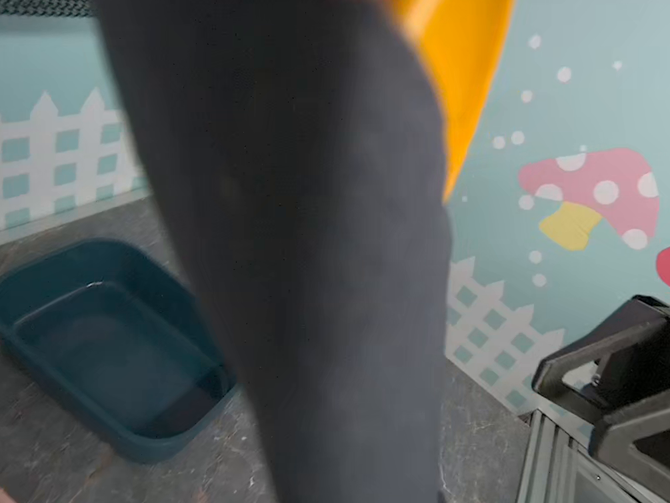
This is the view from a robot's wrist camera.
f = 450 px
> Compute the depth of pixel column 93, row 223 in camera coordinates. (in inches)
26.4 inches
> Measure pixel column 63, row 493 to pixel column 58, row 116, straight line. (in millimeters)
406 millimeters
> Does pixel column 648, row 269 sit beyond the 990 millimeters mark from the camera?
Nope
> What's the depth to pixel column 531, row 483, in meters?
0.636 meters
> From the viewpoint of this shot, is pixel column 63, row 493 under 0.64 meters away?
Yep
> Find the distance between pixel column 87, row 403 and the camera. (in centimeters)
42.8 centimeters
